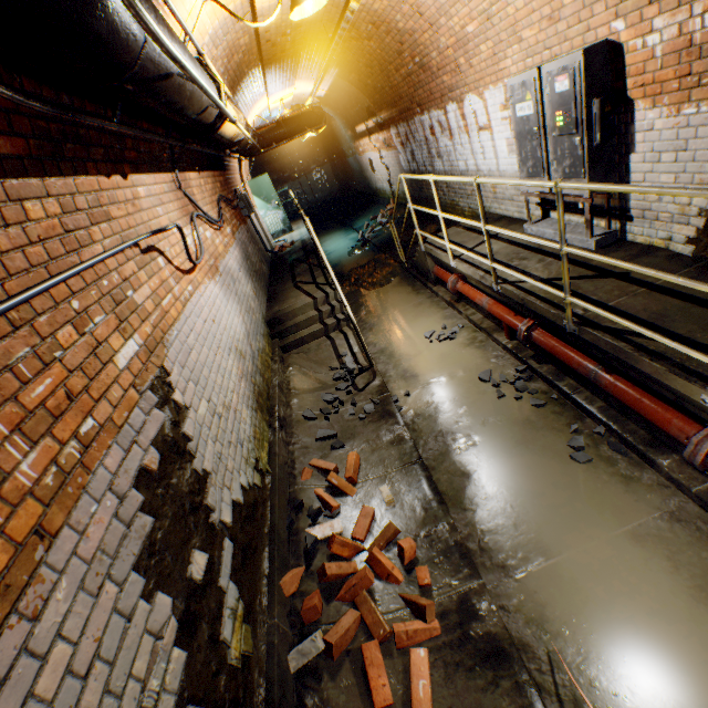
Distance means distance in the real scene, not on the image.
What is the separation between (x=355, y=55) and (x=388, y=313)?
544 centimetres

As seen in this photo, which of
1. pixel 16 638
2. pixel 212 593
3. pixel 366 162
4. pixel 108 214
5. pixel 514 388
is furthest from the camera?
pixel 366 162

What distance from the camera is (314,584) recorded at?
2719 millimetres

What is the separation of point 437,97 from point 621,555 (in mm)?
7251

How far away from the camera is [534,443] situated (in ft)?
11.5

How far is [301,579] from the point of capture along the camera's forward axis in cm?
275

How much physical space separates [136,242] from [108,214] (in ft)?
0.81

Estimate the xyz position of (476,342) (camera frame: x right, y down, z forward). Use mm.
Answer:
(1791, -170, 5188)

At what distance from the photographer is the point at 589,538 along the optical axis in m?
2.67

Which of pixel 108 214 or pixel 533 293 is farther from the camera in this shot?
pixel 533 293

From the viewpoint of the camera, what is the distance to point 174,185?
4062 mm

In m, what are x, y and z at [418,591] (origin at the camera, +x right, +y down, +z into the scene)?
(0.49, 1.79, 2.66)

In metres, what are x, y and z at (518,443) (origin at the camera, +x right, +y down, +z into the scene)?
(1.65, 0.90, 3.56)

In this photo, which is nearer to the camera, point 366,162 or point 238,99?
point 238,99

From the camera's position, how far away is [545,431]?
3549 millimetres

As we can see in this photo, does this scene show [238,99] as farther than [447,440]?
Yes

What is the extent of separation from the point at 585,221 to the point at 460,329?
7.06 ft

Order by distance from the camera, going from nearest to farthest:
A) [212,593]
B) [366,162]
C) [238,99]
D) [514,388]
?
[212,593] < [514,388] < [238,99] < [366,162]

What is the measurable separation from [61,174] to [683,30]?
14.4 feet

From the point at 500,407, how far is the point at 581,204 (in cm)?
275

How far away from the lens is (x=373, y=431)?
4.25 metres

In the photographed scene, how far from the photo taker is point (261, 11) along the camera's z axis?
453 centimetres

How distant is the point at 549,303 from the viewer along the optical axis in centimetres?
358
